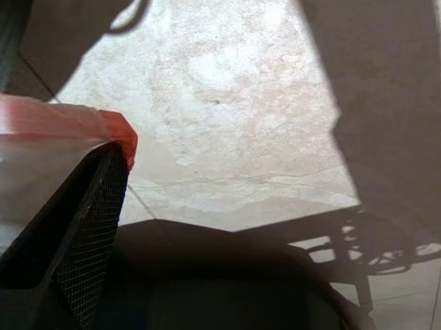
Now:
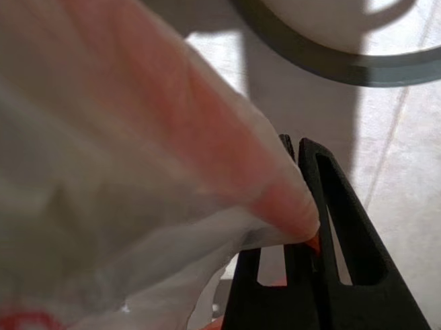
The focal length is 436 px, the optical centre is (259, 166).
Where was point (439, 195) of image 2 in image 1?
out of view
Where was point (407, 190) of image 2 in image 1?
out of view
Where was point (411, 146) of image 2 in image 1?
out of view
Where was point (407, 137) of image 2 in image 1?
out of view
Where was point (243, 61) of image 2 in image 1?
out of view
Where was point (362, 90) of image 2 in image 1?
out of view
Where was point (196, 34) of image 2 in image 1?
out of view
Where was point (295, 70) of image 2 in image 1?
out of view
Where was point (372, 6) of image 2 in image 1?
out of view
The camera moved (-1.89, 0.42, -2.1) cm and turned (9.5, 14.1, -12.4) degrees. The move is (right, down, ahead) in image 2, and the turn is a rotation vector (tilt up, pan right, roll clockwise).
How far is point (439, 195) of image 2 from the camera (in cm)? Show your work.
Same point in image 1: out of view, so can't triangulate
Depth by eye ≈ 40.7 cm
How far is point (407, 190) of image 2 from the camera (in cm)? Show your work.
Same point in image 1: out of view, so can't triangulate
Depth by eye ≈ 39.8 cm
